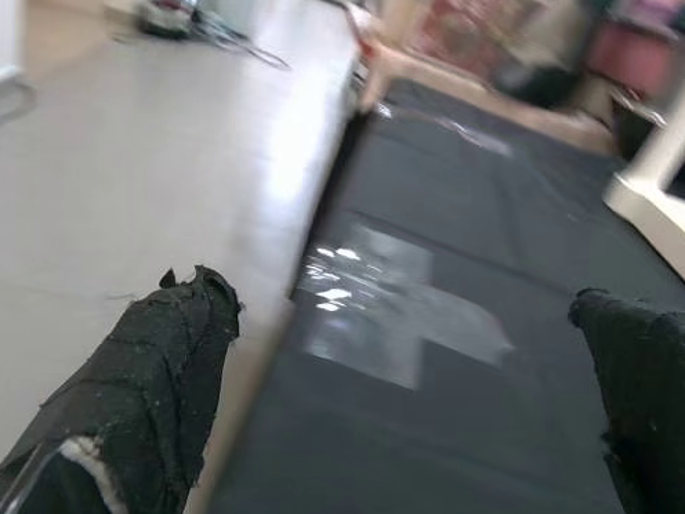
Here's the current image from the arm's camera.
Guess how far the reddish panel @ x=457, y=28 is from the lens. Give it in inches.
Close to 43.2 in.
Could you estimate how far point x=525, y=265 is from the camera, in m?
Roughly 0.444 m.
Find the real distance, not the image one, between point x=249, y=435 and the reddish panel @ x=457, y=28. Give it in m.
Estimated: 1.054 m.
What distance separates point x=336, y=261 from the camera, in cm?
Maybe 36.1 cm.
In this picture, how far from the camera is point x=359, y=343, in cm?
It's 29.8 cm away.
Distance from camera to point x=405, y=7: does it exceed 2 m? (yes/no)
no
